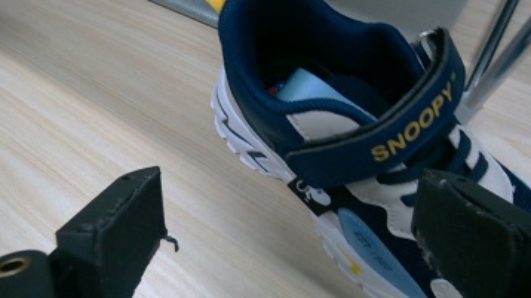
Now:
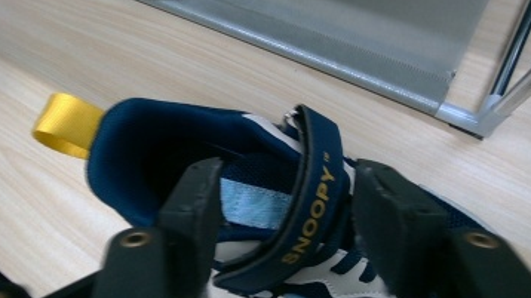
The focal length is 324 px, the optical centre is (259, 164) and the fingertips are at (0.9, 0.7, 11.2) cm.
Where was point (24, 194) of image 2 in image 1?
out of view
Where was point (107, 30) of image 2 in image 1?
[89, 15]
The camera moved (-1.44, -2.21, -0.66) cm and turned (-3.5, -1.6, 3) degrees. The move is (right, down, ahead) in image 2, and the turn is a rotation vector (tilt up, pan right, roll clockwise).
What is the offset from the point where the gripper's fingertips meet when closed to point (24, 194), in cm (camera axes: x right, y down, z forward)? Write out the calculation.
In image 1: out of view, so can't triangulate
Depth by eye ≈ 24.6 cm
Right of the camera ≈ -18.0 cm
Down from the camera ≈ 2.4 cm
Offset = (right, down, depth) - fingertips = (-18.0, 2.4, 24.6) - (0.9, 0.7, 11.2) = (-18.9, 1.7, 13.4) cm
Between the fingers? no
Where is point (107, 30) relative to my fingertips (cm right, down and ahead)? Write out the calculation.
In image 1: (89, 15)
Lens distortion: small
With the camera's turn undone = (89, 15) rotated by (3.5, 1.6, -3) degrees = (87, 2)
Shift in y = 2 - 30 = -28 px
Pixels from centre = 2 - 164 = -162 px
Depth = (focal length × move down - pixels from centre × move ahead) / shift = (324 × (-2.21) - (-162) × (-0.66)) / (-28) = (-716.04 - 106.92) / (-28) = -822.96 / (-28) = 29.4 cm
Right of the camera ≈ -13.9 cm
Down from the camera ≈ -12.3 cm
Offset = (right, down, depth) - fingertips = (-13.9, -12.3, 29.4) - (0.9, 0.7, 11.2) = (-14.8, -13.0, 18.2) cm
Between the fingers? no
